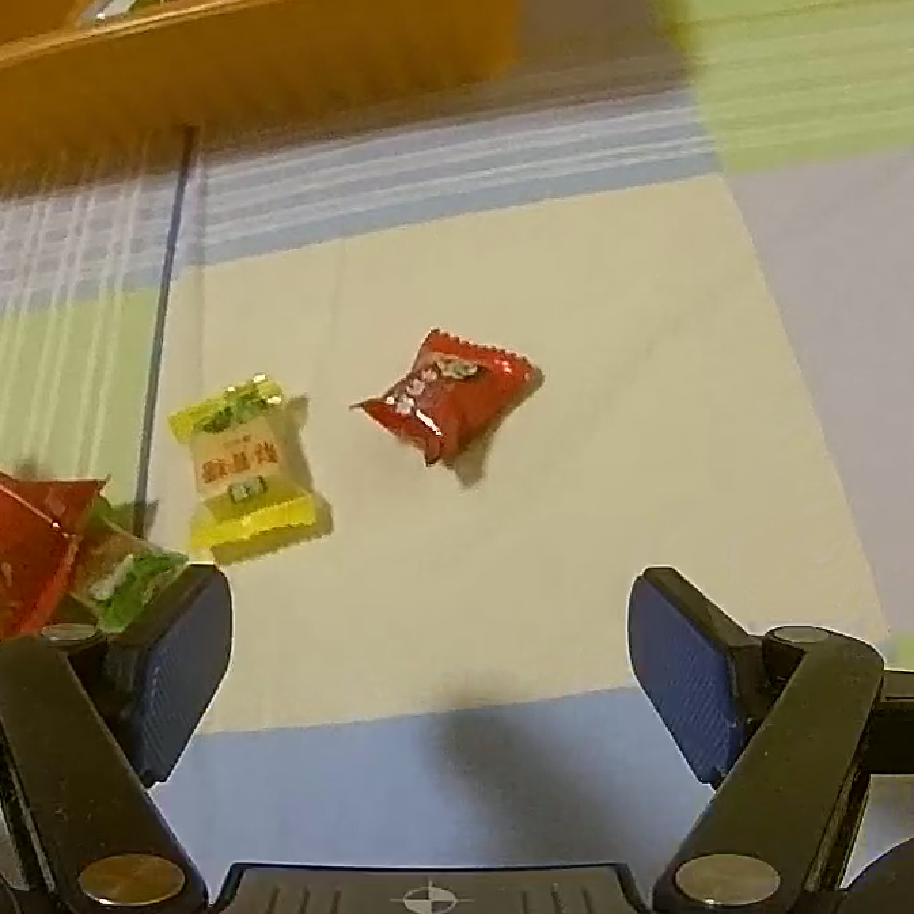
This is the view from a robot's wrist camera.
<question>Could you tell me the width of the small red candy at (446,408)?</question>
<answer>~26 millimetres</answer>
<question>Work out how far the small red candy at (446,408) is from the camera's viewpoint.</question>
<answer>~241 millimetres</answer>
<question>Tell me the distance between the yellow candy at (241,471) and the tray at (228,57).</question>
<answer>~145 millimetres</answer>
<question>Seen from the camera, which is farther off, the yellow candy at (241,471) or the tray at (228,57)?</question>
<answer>the tray</answer>
